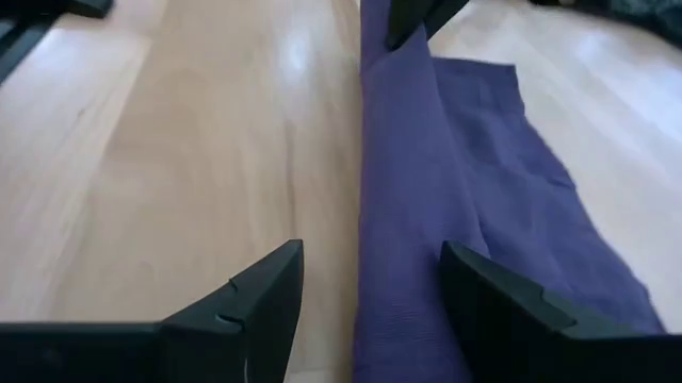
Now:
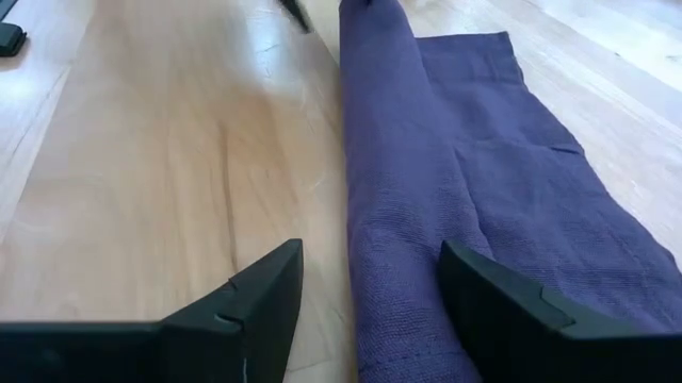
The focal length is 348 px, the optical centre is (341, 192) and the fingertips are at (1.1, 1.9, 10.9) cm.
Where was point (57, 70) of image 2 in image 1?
[139, 41]
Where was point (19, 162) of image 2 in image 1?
[105, 119]
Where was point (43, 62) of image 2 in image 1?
[127, 30]
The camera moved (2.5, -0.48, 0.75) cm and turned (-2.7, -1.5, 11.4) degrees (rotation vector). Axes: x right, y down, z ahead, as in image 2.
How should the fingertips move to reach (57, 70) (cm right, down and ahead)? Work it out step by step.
Same point in image 1: (139, 41)
Lens distortion: small
With the camera's turn undone = (139, 41) rotated by (2.7, 1.5, -11.4) degrees = (120, 66)
Shift in x = 120 − 57 = 63 px
Pixels from centre = 120 − 341 = -221 px
Depth = (focal length × move right − pixels from centre × move ahead) / shift = (348 × 2.5 − (-221) × 0.75) / 63 = (870 − (-165.75)) / 63 = 1035.75 / 63 = 16.4 cm
Right of the camera ≈ -13.6 cm
Down from the camera ≈ -5.9 cm
From the fingertips = (right, down, depth) − fingertips = (-13.6, -5.9, 16.4) − (1.1, 1.9, 10.9) = (-14.7, -7.8, 5.5) cm
Would closing now pinch that exact spot? no
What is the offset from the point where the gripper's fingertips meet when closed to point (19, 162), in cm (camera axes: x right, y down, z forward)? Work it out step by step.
Same point in image 1: (105, 119)
Lens distortion: small
With the camera's turn undone = (105, 119) rotated by (2.7, 1.5, -11.4) degrees = (105, 150)
Shift in x = 105 − 19 = 86 px
Pixels from centre = 105 − 341 = -236 px
Depth = (focal length × move right − pixels from centre × move ahead) / shift = (348 × 2.5 − (-236) × 0.75) / 86 = (870 − (-177)) / 86 = 1047 / 86 = 12.2 cm
Right of the camera = (x − centre x) × depth / focal length = (19 − 341) × 12.2 / 348 = -11.3 cm
Down from the camera = (y − centre y) × depth / focal length = (162 − 192) × 12.2 / 348 = -1.1 cm
From the fingertips = (right, down, depth) − fingertips = (-11.3, -1.1, 12.2) − (1.1, 1.9, 10.9) = (-12.4, -3.0, 1.3) cm
Would closing now pinch that exact spot? no
